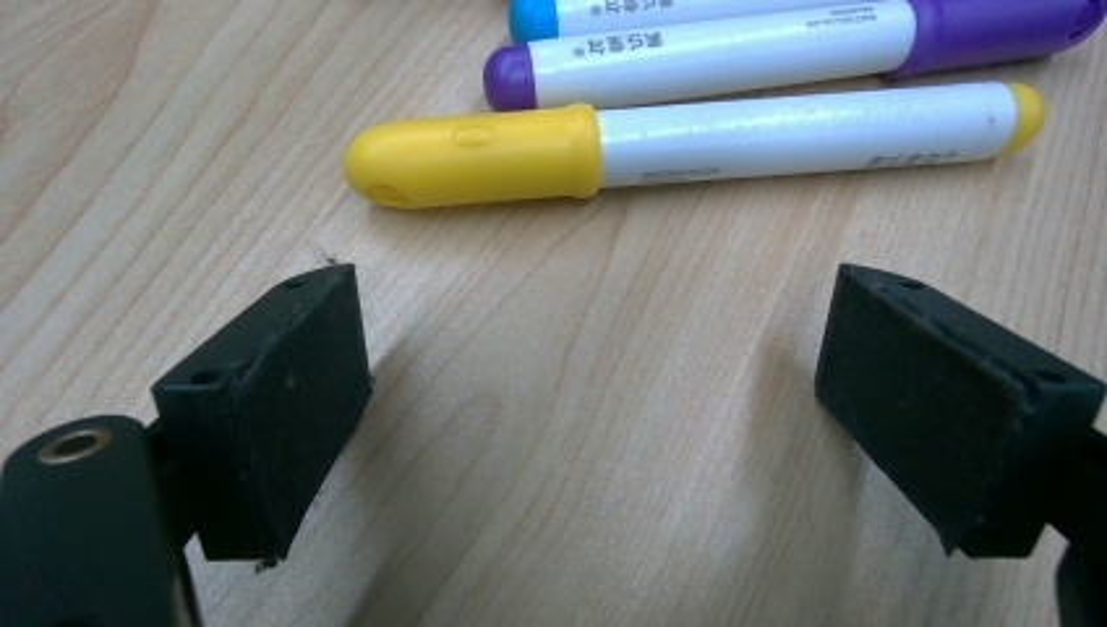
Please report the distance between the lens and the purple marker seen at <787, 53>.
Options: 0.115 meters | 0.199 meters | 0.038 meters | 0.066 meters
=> 0.115 meters
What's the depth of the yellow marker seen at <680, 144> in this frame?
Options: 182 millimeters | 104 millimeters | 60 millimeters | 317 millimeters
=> 104 millimeters
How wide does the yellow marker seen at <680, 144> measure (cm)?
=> 1.4 centimeters.
